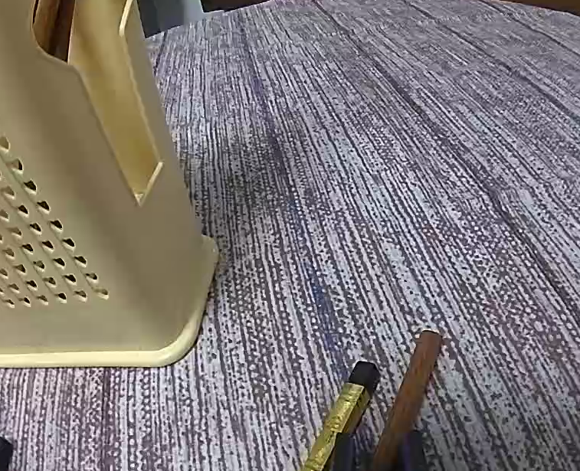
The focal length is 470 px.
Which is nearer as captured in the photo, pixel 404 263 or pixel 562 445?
pixel 562 445

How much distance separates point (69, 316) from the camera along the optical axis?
0.15 meters

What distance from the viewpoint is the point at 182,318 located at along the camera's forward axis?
0.530 ft

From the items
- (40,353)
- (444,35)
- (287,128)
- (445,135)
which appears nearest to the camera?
(40,353)

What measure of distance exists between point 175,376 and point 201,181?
0.12 meters

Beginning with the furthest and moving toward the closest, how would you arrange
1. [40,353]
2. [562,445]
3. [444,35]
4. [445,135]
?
[444,35] → [445,135] → [40,353] → [562,445]

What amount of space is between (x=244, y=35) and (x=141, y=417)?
378 mm

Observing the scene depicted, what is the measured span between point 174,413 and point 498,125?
0.21 m

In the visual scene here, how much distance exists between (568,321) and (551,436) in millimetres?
44

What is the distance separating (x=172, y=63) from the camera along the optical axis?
1.334 feet

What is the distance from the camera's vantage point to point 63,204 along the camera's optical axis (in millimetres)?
113

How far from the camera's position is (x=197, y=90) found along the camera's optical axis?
0.34 meters

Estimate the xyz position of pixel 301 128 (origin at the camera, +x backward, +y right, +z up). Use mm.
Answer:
(-259, 5, 60)

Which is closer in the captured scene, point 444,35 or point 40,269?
point 40,269

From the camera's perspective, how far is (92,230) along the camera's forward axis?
0.12 metres

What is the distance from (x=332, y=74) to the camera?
12.17 inches

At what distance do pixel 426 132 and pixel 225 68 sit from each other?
0.634 feet

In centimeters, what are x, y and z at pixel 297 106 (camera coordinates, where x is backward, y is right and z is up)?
(-28.5, 0.3, 8.0)

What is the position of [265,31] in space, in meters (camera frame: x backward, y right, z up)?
(-0.425, -0.030, 0.197)

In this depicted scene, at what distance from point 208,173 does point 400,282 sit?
0.12 m

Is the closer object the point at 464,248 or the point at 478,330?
the point at 478,330

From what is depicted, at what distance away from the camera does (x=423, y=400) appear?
5.03 inches

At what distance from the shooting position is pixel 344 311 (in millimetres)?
159
